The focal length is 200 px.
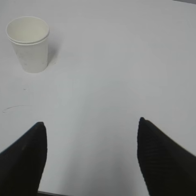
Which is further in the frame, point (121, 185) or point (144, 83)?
point (144, 83)

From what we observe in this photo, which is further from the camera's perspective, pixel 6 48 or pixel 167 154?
pixel 6 48

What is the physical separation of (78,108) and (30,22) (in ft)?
0.596

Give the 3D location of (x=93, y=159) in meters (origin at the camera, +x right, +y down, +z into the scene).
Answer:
(-0.007, 0.096, 0.321)

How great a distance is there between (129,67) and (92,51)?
0.094m

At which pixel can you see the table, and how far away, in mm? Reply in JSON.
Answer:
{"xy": [126, 61], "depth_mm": 450}

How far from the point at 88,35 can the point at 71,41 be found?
4.6 centimetres

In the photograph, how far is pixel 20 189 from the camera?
8.1 cm

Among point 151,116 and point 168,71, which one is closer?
point 151,116

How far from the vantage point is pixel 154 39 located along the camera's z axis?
506 millimetres

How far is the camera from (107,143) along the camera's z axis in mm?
338

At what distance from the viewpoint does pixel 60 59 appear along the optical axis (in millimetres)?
434

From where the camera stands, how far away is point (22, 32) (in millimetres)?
368

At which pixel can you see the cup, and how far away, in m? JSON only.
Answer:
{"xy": [29, 44], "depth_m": 0.334}

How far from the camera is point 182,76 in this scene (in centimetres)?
44.4

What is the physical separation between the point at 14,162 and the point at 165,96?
371 millimetres

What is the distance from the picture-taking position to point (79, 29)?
1.632ft

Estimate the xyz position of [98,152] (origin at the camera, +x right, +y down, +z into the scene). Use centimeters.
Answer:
(0.2, 8.8, 32.7)

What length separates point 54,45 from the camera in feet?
1.493
